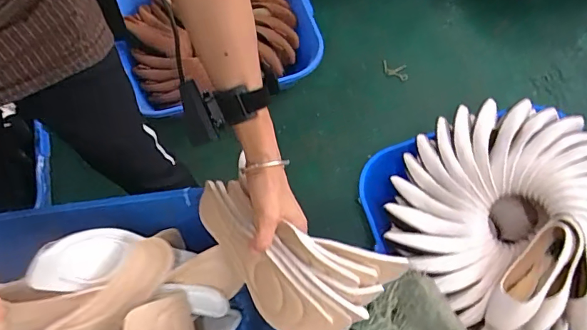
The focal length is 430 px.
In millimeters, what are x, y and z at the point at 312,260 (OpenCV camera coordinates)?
(20, 97, 444)

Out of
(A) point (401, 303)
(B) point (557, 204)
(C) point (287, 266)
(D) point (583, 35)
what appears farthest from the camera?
(D) point (583, 35)

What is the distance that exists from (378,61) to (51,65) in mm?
1094

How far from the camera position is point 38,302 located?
20.56 inches

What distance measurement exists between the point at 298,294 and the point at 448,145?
2.090ft

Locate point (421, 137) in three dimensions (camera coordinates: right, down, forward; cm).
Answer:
(30.1, -6.4, 100.1)

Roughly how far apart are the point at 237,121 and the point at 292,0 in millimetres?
1002

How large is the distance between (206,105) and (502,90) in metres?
1.06

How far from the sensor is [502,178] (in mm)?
890

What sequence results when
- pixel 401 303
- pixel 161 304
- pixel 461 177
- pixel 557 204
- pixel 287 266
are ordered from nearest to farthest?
pixel 287 266
pixel 161 304
pixel 401 303
pixel 557 204
pixel 461 177

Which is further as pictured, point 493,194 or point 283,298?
point 493,194

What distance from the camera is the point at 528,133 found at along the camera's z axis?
0.97m

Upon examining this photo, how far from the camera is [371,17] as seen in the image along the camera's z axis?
5.181ft

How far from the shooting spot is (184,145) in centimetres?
129.6

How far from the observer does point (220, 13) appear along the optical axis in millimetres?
413

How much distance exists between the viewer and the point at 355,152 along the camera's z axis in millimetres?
1267

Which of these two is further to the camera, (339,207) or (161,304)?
(339,207)

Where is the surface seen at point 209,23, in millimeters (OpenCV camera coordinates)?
(-79, -134, 418)

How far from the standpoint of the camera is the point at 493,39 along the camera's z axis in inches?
57.17

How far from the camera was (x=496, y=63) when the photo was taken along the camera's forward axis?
135.3cm

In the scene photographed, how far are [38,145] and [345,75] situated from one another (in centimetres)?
91.4

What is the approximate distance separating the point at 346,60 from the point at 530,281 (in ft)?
3.05

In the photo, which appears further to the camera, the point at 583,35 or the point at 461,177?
the point at 583,35
